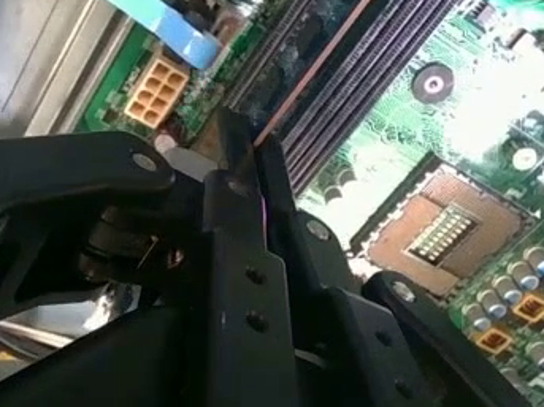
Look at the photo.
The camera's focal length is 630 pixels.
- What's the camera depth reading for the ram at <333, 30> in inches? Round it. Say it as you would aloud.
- Six inches.
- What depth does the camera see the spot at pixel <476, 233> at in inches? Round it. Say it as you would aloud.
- Eight inches.
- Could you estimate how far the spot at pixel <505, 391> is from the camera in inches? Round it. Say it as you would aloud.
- Four inches.
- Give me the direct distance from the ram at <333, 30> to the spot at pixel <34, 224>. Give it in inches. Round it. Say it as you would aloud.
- Four inches.
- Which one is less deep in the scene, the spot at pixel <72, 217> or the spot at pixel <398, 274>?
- The spot at pixel <72, 217>.
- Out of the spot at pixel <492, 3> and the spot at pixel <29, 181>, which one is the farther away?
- The spot at pixel <492, 3>.
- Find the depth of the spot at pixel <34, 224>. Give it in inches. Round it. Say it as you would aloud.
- Four inches.
